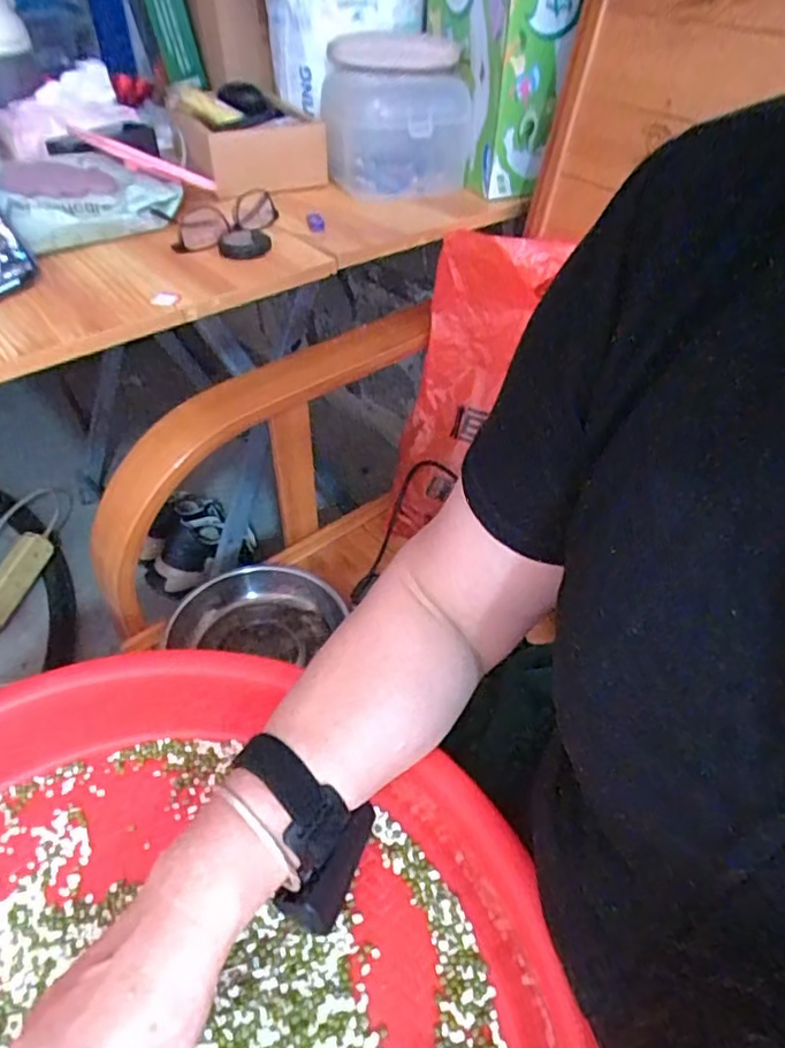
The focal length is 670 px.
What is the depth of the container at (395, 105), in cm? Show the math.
Opposite edges: (395, 31), (395, 198)
Real span ≈ 20.0 cm
Span in the image = 198 − 31 = 167 px
Distance from the camera = focal length × real span ÷ span in the image = 670 × 20.0 ÷ 167 = 80.2 cm
